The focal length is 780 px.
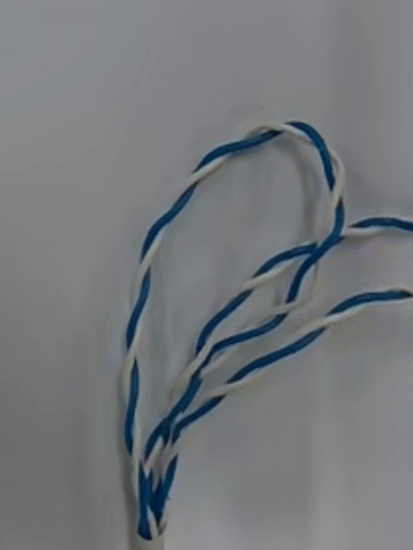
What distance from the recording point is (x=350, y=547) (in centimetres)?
12.4

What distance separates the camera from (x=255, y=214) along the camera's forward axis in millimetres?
109

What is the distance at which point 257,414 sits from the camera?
0.117 m

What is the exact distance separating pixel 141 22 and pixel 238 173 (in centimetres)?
2.3

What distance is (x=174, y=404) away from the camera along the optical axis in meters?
0.115

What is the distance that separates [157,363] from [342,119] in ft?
0.141

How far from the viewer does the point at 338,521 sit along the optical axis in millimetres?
122

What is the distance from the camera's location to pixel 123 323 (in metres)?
0.111

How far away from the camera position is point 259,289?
0.112 m

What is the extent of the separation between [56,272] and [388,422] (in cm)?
5.5

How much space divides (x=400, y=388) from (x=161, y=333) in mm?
37

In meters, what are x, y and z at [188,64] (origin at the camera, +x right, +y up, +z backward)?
(-0.002, 0.028, -0.104)

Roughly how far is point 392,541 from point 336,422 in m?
0.023

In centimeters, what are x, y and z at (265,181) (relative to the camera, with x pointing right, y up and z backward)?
(0.8, 1.3, -10.8)

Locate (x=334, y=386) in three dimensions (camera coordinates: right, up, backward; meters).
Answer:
(0.019, -0.017, -0.117)

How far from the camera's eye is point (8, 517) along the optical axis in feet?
0.382

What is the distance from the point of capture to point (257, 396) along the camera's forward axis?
0.380ft
